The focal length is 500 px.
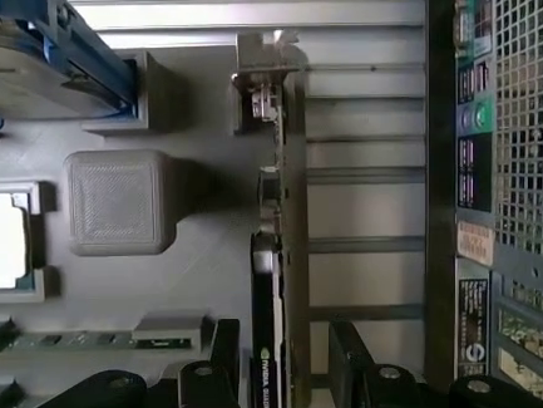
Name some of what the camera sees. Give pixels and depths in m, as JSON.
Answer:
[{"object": "grey holder", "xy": [187, 118], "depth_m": 0.270}, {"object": "gpu", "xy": [284, 207], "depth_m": 0.205}]

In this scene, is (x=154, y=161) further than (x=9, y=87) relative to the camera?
No

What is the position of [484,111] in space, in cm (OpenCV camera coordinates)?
(9.9, -4.3, 23.4)

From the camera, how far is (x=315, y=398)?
28.9 cm

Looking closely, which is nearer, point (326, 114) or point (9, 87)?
point (9, 87)

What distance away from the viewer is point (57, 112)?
0.797ft

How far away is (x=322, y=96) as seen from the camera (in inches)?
11.01

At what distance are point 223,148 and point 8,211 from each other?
0.120m

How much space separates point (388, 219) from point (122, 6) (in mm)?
193

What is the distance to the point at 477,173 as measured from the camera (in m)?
0.244

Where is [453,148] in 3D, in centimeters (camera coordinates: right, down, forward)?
(9.6, -2.9, 26.4)

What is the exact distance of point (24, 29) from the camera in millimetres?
128

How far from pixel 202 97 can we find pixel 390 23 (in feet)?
0.372

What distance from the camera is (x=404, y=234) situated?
11.24 inches

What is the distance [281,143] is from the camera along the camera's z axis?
19.5 centimetres

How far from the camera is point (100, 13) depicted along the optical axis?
27.2cm

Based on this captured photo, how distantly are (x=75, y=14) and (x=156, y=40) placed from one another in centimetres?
12.4
